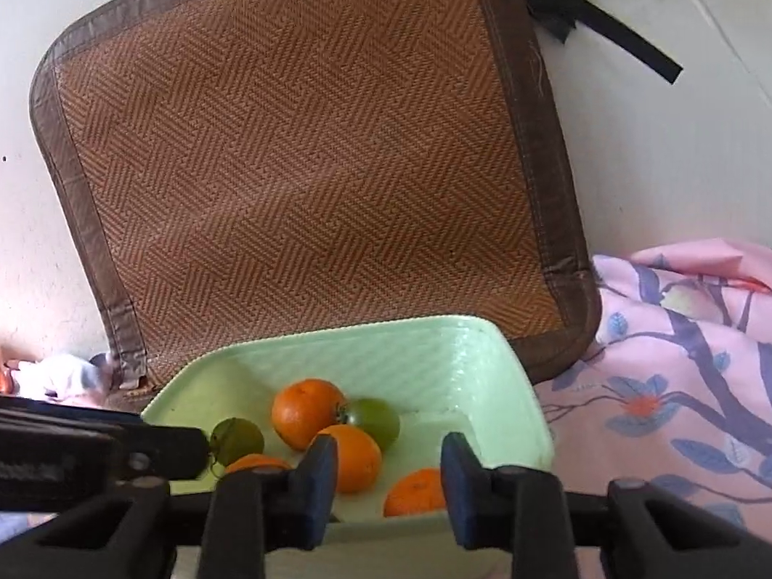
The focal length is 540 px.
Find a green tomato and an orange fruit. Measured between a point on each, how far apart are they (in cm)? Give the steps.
Green tomato: at (372, 415), depth: about 25.1 cm
Orange fruit: at (303, 409), depth: about 26.2 cm
Offset in the image plane: about 3.4 cm
Depth offset = 26.2 - 25.1 = 1.1 cm
Straight-line distance = sqrt(offset in the image plane^2 + depth offset^2) = sqrt(3.4^2 + 1.1^2) = 3.6 cm
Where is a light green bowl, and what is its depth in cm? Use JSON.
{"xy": [449, 373], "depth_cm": 28.6}
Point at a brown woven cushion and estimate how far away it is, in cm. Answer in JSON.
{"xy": [311, 126], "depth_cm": 34.3}
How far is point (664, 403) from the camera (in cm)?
25.3
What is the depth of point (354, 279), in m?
0.379
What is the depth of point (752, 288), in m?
0.336
